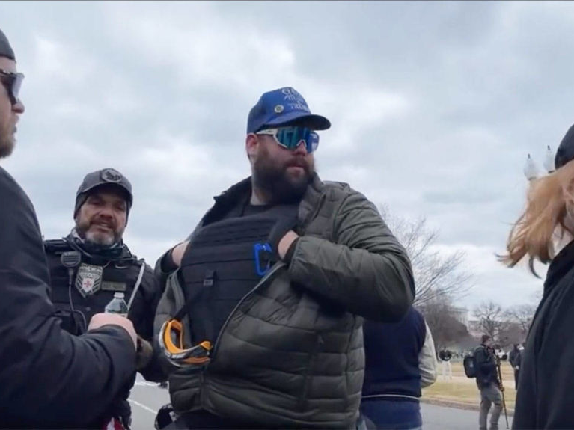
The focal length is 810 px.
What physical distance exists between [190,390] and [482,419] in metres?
13.0

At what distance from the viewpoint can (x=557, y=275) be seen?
2.27 m

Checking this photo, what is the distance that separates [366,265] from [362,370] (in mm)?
517

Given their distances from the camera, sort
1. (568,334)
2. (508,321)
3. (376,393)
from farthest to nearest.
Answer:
(508,321) > (376,393) > (568,334)

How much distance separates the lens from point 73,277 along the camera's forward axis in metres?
4.18

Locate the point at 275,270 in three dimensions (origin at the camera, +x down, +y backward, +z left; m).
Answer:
(0.21, -3.07, 0.05)

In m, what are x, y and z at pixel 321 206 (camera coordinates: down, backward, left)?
(-0.03, -3.32, -0.14)

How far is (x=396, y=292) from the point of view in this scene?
9.94 ft

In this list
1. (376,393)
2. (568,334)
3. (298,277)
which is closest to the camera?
(568,334)

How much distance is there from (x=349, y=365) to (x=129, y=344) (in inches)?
45.6

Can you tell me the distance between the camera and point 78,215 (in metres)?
4.44

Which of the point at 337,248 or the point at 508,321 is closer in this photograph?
the point at 337,248

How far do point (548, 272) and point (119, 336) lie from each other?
1.22 metres

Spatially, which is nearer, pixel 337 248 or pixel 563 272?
pixel 563 272

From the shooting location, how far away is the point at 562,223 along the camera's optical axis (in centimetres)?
231

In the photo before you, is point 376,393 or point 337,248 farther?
point 376,393

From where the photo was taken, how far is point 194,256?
3.41 m

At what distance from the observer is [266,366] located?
9.82 feet

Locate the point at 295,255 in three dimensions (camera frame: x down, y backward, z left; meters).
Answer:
(0.15, -3.01, -0.03)

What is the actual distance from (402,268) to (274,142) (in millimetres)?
806

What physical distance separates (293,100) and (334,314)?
99 cm

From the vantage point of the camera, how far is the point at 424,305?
50.0 metres

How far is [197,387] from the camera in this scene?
318 centimetres
